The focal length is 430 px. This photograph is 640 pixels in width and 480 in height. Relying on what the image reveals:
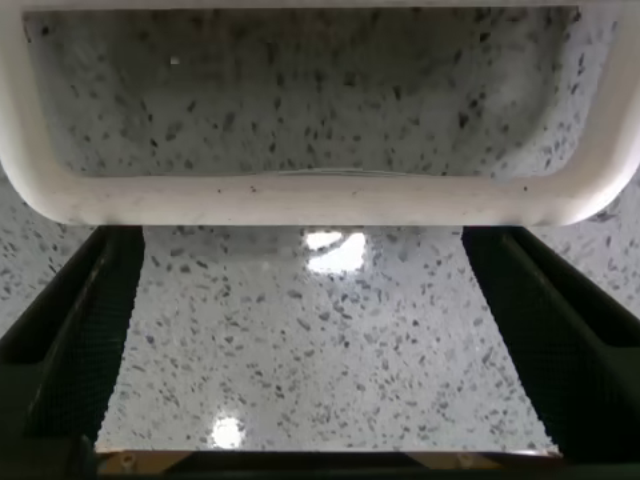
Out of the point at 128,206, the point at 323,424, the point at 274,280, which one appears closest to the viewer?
the point at 128,206

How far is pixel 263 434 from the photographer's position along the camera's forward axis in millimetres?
177

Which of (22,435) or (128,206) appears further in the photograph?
(128,206)

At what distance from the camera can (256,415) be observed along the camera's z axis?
0.17 meters

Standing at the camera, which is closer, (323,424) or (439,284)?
(439,284)

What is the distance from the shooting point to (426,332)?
0.536 feet

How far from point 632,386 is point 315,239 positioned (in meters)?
0.09

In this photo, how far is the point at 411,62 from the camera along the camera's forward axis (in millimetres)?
125

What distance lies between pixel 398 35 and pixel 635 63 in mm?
54

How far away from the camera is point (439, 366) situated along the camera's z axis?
0.17 meters

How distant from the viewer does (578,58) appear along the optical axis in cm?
12.9

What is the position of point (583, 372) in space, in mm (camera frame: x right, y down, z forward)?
(45, 23, 80)

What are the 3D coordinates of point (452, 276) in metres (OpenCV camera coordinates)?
(0.045, 0.013, 0.155)

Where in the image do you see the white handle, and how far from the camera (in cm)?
(304, 200), 10.8 cm

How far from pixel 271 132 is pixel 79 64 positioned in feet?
0.19

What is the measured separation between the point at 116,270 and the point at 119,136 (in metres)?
0.05

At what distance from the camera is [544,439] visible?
0.19m

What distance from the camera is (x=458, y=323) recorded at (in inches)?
6.42
